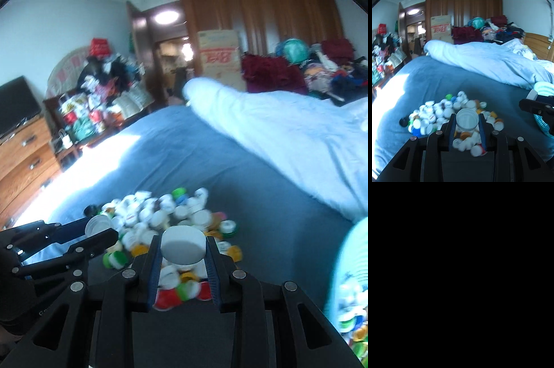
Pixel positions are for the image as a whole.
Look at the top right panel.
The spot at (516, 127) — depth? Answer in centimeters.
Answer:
Roughly 25.8 cm.
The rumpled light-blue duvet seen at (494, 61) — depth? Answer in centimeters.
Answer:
Roughly 65.0 cm.
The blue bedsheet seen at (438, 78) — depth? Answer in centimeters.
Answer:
Roughly 55.5 cm.
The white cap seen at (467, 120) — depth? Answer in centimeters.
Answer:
Roughly 10.7 cm.
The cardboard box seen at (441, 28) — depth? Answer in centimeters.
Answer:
Roughly 128.5 cm.
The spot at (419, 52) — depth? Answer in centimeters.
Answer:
Roughly 323.3 cm.
